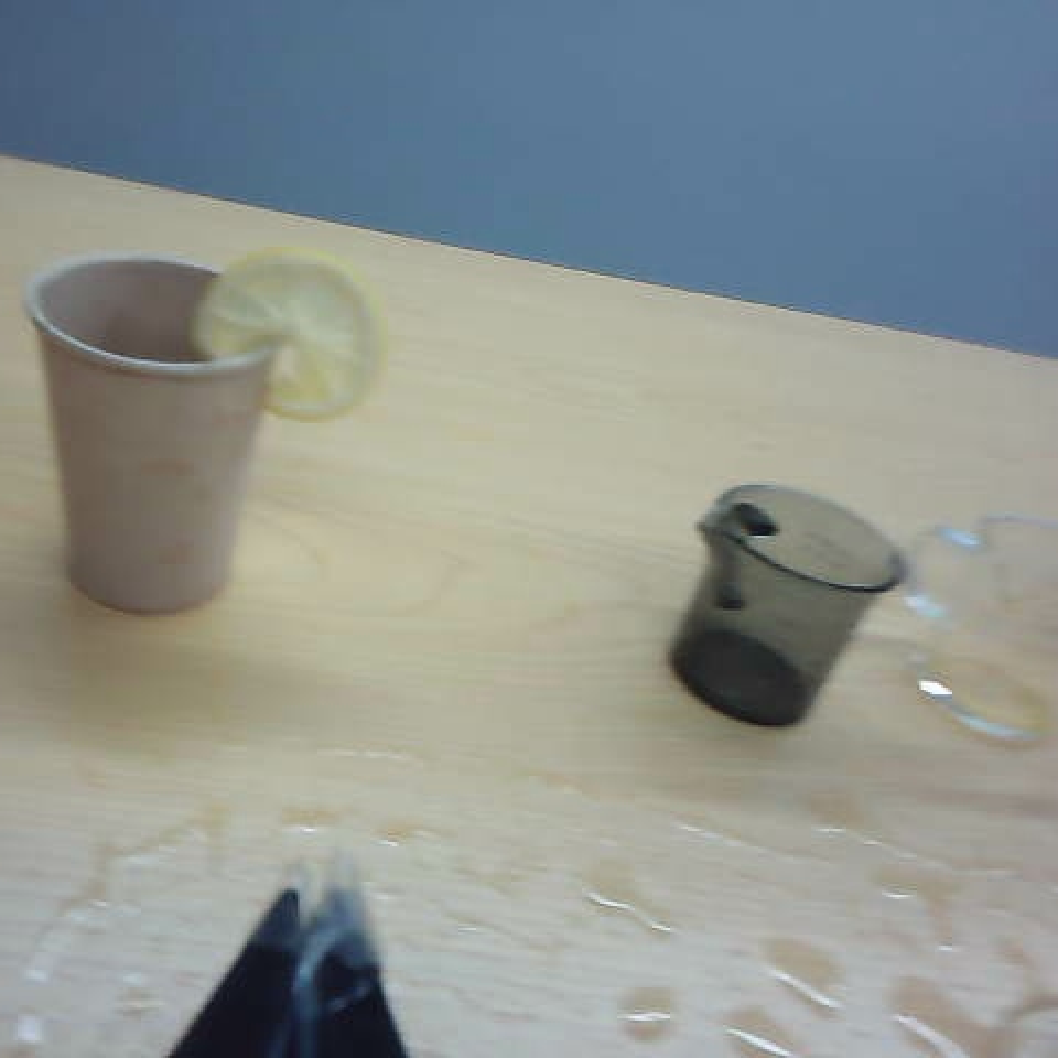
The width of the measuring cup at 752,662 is 50 millimeters.
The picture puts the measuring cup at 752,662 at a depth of 322 millimeters.
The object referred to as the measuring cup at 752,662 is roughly 80 millimeters long.
